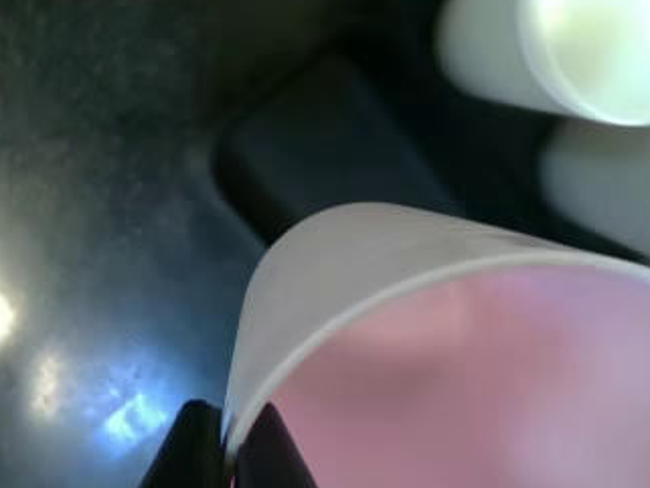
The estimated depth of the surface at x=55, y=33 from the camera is 245mm.
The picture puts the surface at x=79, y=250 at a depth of 260mm.
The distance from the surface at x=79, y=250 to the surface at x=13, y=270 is 29mm.
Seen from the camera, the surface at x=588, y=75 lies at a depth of 229mm.
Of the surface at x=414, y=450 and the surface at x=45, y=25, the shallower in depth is the surface at x=414, y=450.
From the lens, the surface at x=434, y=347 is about 164mm away.
